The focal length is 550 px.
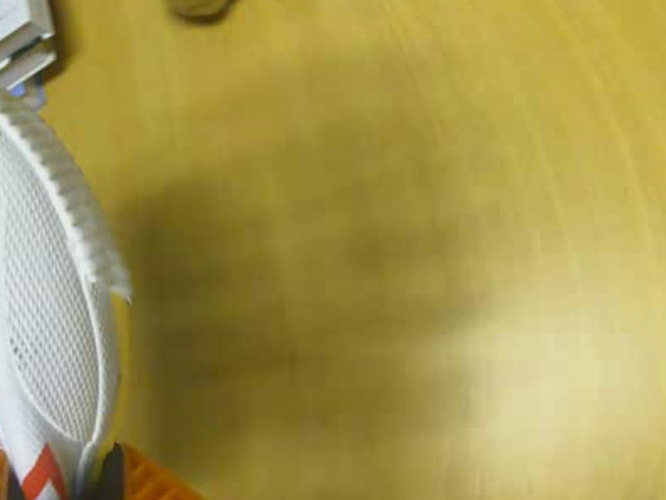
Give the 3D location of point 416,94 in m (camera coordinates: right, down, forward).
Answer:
(0.064, -0.113, 0.358)

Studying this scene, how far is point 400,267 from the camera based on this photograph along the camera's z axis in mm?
348

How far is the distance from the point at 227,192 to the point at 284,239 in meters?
0.060

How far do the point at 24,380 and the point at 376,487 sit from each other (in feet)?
0.934

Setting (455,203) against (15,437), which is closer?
(15,437)

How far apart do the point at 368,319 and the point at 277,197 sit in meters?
0.113

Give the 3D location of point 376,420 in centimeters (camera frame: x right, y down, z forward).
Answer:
(3.6, 11.9, 33.7)

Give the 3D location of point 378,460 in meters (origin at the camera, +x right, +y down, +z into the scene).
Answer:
(0.041, 0.148, 0.332)

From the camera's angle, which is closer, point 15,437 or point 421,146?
point 15,437

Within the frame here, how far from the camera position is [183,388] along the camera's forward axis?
37.2 centimetres

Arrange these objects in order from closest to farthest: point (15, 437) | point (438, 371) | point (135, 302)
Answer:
point (15, 437) < point (438, 371) < point (135, 302)

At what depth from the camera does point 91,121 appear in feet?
1.433

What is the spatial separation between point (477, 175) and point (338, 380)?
0.168 meters

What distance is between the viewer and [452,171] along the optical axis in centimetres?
34.6

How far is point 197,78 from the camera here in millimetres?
413

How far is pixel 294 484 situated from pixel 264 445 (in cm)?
3.8

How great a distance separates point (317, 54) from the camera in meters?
0.383

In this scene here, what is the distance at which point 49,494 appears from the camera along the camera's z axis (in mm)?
102

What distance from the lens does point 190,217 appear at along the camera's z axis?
395 mm

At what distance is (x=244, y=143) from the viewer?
39.2 centimetres

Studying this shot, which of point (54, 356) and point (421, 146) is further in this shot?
point (421, 146)

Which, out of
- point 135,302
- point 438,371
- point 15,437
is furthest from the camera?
point 135,302
